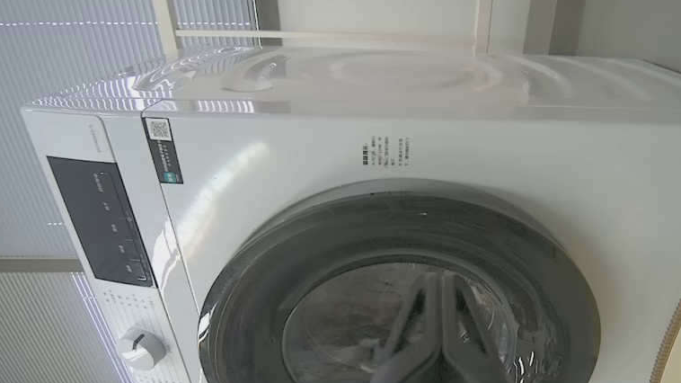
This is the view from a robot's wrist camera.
Q: is the spot at 402,135 behind the knob at 142,349 depth-wise
A: nope
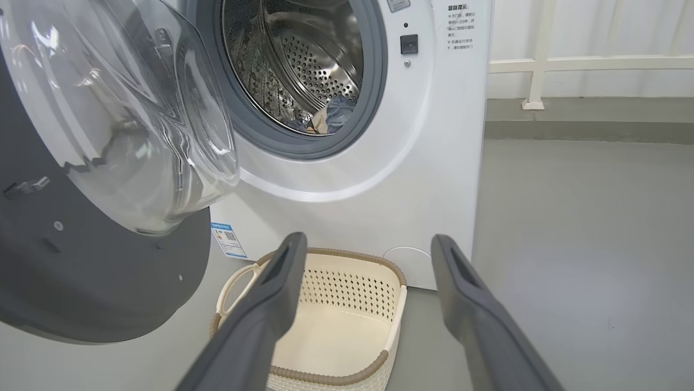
Q: is the white railing at 622,63 behind the washing machine at 437,152 depth-wise
A: yep
